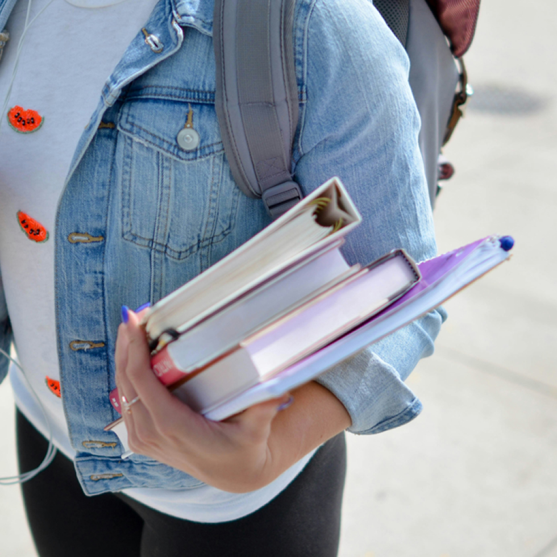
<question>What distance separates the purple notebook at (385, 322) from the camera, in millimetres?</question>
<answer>about 632 mm</answer>
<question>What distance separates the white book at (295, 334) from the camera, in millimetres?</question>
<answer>about 629 mm</answer>
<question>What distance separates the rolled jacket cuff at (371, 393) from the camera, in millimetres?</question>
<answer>about 783 mm</answer>
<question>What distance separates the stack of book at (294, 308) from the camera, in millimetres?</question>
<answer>about 639 mm</answer>
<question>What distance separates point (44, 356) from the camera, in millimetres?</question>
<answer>about 916 mm</answer>
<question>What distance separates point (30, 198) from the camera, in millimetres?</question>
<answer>about 826 mm</answer>
